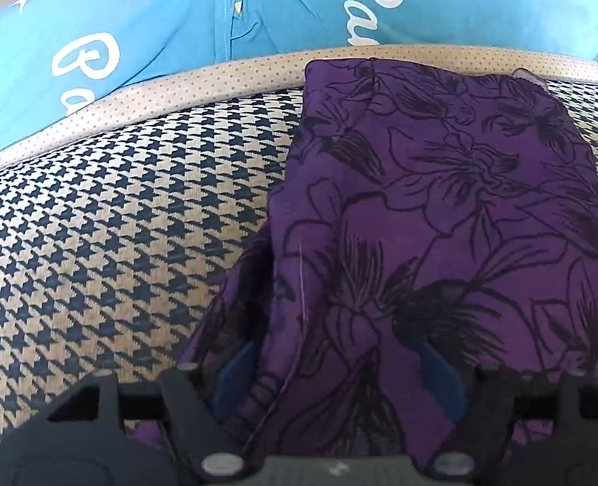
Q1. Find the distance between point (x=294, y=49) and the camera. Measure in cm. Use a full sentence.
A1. Point (x=294, y=49) sits 38.2 cm from the camera.

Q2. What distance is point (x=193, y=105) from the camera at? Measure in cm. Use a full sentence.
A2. The z-distance from the camera to point (x=193, y=105) is 37.1 cm.

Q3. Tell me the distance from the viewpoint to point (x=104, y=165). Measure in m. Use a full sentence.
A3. Relative to the camera, point (x=104, y=165) sits at a depth of 0.318 m.

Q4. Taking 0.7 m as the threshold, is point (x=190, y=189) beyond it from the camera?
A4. No.

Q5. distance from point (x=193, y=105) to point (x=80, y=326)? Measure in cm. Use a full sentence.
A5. In the real scene, point (x=193, y=105) and point (x=80, y=326) are separated by 24.8 cm, point to point.

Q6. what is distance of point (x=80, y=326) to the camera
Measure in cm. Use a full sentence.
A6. The depth of point (x=80, y=326) is 21.4 cm.

